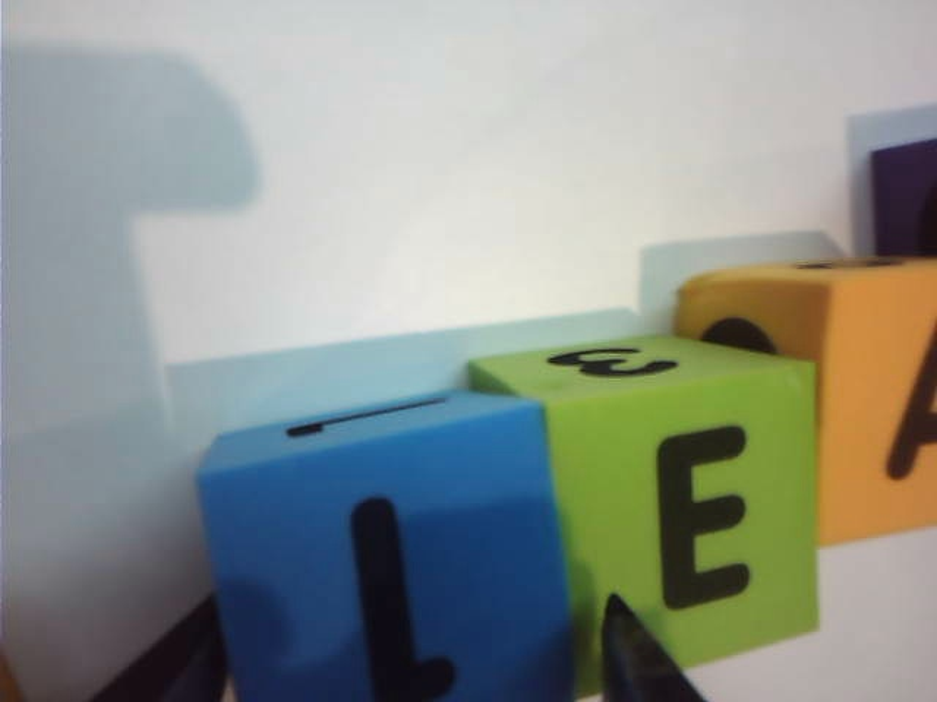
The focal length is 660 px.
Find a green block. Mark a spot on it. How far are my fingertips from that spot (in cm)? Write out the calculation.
Where the fingertips would meet: at (416, 618), depth ≈ 9.5 cm
Green block: at (691, 432), depth ≈ 11.0 cm
Forward = object depth - fingertip depth = 11.0 - 9.5 = 1.5 cm
Right of the fingertips ≈ 4.4 cm
Down from the fingertips ≈ -2.5 cm
Total distance = √(forward² + right² + down²) = √(1.5² + 4.4² + (-2.5)²) = 5.3 cm
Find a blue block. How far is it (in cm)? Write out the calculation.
Pixel: (385, 549)
Edges: (217, 587), (558, 540)
Span in the image = √((558 - 217)² + (587 - 540)²) = 344 px
Actual span ≈ 4.9 cm
Depth = focal length · actual span / span in the image = 660 · 4.9 / 344 = 9.4 cm
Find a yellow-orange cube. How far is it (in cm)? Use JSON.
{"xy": [854, 315], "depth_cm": 11.5}
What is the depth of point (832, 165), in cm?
16.8
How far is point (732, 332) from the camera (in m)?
0.14
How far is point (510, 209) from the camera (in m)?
0.15
